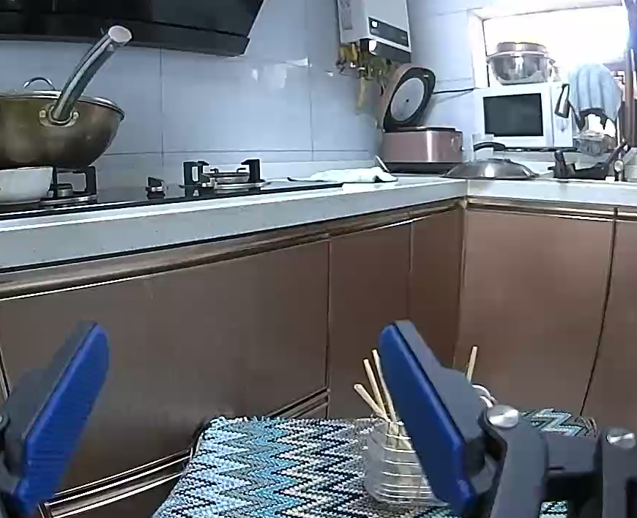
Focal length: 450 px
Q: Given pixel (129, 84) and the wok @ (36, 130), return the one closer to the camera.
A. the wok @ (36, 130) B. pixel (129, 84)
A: A
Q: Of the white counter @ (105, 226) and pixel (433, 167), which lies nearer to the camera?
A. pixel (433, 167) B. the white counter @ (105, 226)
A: B
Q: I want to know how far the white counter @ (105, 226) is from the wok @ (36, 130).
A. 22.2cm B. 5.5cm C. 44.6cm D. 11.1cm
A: A
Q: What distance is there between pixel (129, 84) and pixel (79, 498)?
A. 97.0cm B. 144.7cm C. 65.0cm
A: A
